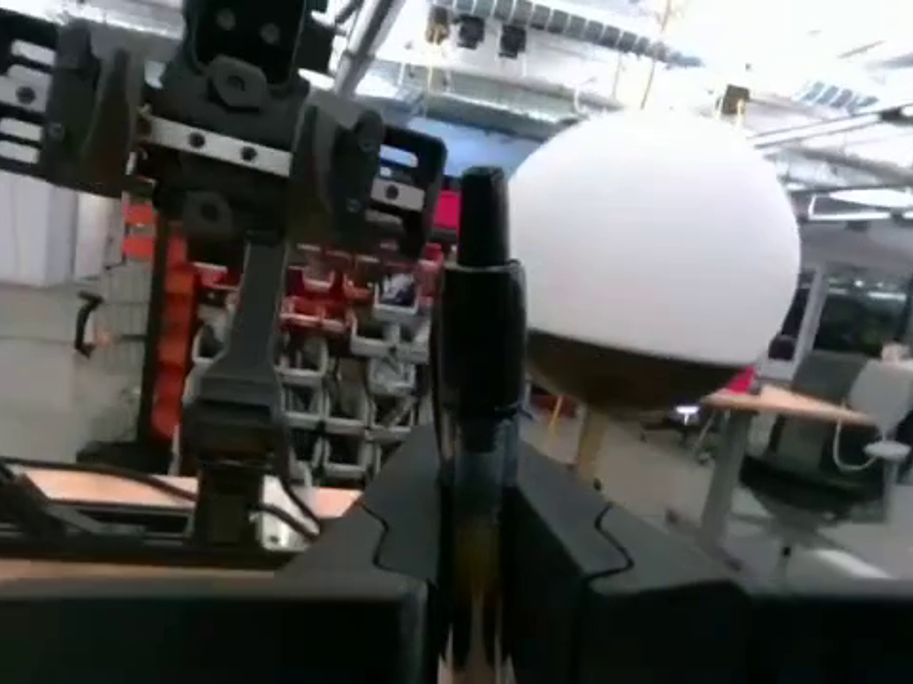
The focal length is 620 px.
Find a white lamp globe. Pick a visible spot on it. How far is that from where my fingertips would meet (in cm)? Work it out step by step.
Where the fingertips would meet: at (458, 450), depth: about 10.9 cm
White lamp globe: at (655, 246), depth: about 34.3 cm
Forward = object depth - fingertip depth = 34.3 - 10.9 = 23.4 cm
Right of the fingertips: about 13.3 cm
Down from the fingertips: about -7.4 cm
Straight-line distance = sqrt(forward^2 + right^2 + down^2) = sqrt(23.4^2 + 13.3^2 + (-7.4)^2) = 27.9 cm
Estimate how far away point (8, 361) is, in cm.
359.7
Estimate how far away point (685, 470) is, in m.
3.869
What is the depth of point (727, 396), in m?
2.356
